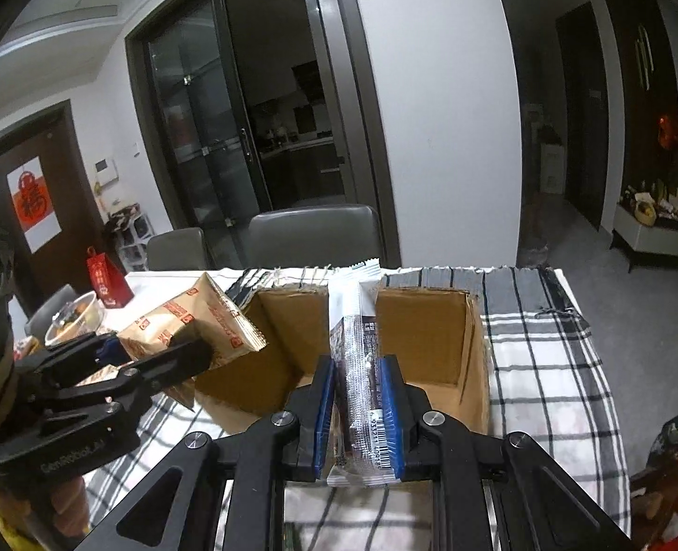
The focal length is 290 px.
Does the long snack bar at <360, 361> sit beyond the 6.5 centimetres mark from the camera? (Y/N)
Y.

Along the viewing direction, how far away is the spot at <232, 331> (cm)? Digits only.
15.3

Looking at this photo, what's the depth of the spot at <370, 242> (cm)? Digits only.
63.6

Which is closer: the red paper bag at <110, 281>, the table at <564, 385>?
table

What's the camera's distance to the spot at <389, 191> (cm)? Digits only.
129.5

